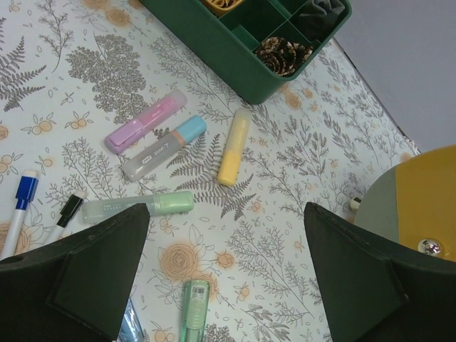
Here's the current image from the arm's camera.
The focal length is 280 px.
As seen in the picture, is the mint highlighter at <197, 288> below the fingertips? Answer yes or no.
Yes

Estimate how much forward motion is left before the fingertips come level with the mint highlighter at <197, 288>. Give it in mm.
19 mm

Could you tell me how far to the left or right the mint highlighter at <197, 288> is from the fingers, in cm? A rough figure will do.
Left by 3 cm

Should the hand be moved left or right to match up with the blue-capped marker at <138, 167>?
Left

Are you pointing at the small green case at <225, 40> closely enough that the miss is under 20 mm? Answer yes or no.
No

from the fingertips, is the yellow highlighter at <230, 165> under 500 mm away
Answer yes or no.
Yes

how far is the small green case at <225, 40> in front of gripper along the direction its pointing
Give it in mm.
269 mm

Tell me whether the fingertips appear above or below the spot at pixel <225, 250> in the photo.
Above

